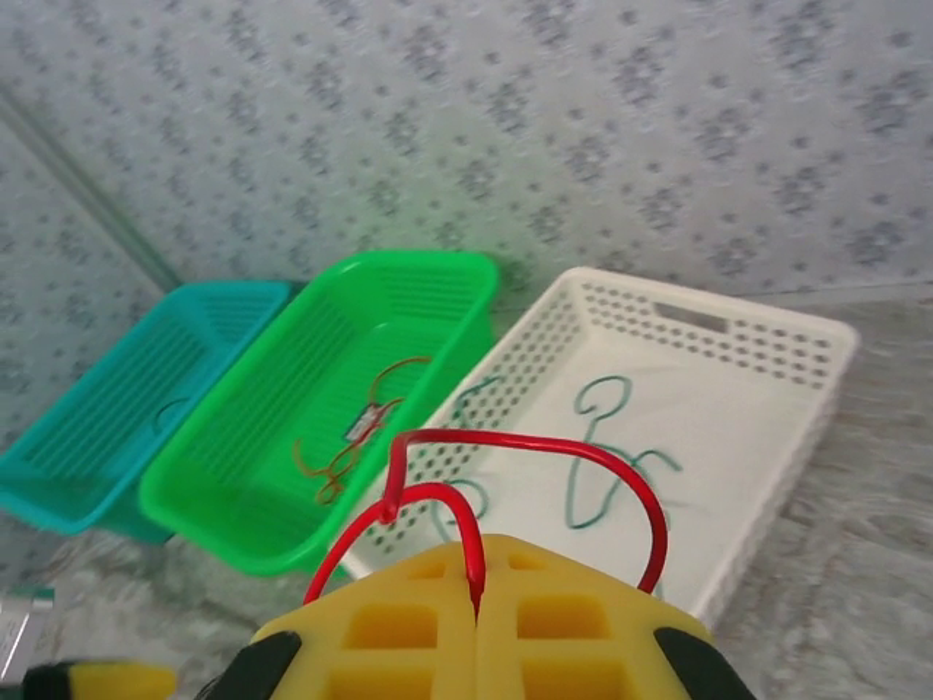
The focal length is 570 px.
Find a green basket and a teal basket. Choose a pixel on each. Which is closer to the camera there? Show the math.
Green basket: pixel (225, 484), depth ≈ 60.5 cm
Teal basket: pixel (69, 474), depth ≈ 71.1 cm
Depths: 60.5 < 71.1
Closer to the camera: green basket
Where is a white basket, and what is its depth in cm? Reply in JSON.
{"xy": [734, 378], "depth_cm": 48.8}
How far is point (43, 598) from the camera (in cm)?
29.6
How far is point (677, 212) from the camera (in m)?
0.538
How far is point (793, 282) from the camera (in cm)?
55.3
